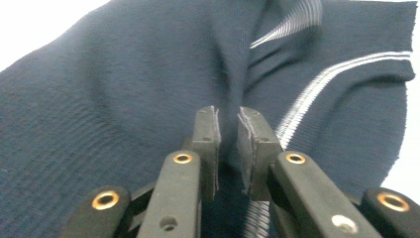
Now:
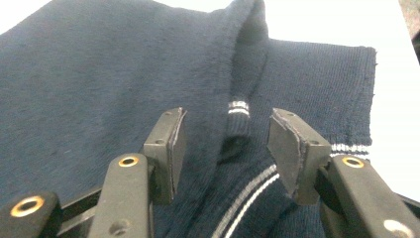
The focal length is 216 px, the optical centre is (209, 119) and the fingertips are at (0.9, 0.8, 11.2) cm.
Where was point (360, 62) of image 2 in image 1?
[402, 19]
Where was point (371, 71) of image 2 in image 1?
[412, 30]
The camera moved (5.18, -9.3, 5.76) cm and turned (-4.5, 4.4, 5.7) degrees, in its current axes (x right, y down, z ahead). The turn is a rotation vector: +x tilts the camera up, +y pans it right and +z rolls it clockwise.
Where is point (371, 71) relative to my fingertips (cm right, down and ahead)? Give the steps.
In image 1: (412, 30)
Lens distortion: small
Corrected for the turn = (412, 30) rotated by (4.5, -4.4, -5.7) degrees = (380, -3)
Disparity in y = -3 - 71 = -74 px
Pixels from centre = -3 - 119 = -122 px
Depth = (focal length * move down - pixels from centre * move ahead) / disparity = (216 * (-9.3) - (-122) * 5.76) / (-74) = (-2008.8 - (-702.72)) / (-74) = -1306.08 / (-74) = 17.6 cm
Right of the camera: about 13.4 cm
Down from the camera: about -4.0 cm
From the fingertips = (right, down, depth) - fingertips = (13.4, -4.0, 17.6) - (0.9, 0.8, 11.2) = (12.5, -4.8, 6.4) cm
Between the fingers? no
